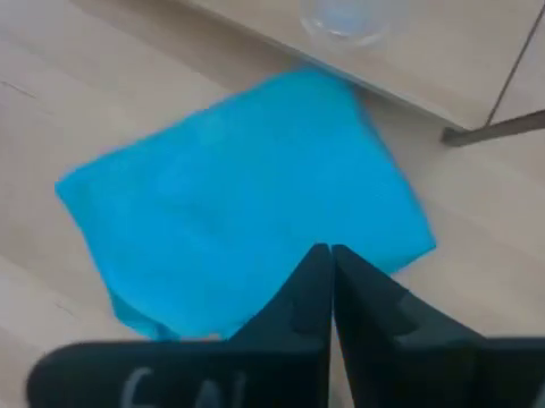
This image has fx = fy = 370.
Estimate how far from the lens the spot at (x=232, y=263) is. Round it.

26 centimetres

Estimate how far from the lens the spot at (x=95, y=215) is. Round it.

27 centimetres

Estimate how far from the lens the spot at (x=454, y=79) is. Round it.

21 centimetres

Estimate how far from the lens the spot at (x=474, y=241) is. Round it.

25 centimetres

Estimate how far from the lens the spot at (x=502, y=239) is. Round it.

25 centimetres

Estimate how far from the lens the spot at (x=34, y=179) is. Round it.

29 centimetres

